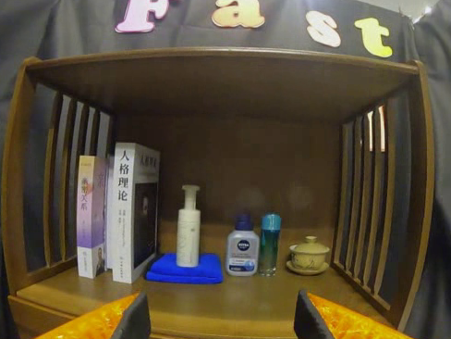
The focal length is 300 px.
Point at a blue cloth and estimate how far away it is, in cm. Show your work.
Position in the image: (165, 270)
Edge pixels: (150, 267), (221, 269)
Size in pixels = √((221 - 150)² + (269 - 267)²) = 71 px
Real size ≈ 12.9 cm
Distance = focal length × real size / size in pixels = 300 × 12.9 / 71 = 54.5 cm
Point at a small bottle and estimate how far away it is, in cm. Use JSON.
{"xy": [243, 238], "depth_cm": 55.3}
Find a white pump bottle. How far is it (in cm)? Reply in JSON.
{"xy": [189, 215], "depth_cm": 56.8}
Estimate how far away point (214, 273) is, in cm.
51.3
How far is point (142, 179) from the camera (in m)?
0.525
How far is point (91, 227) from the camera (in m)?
0.469
